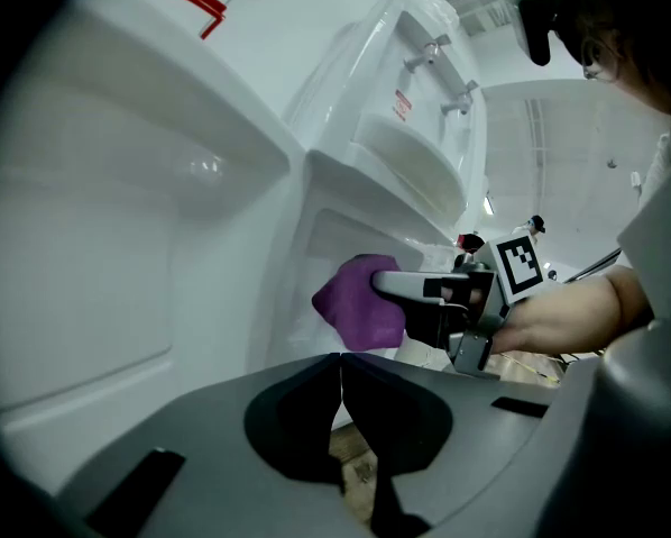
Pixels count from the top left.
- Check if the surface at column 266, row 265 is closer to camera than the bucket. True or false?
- no bucket in this image
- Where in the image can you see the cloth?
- column 357, row 302
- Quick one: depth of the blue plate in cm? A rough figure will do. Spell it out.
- no blue plate in view
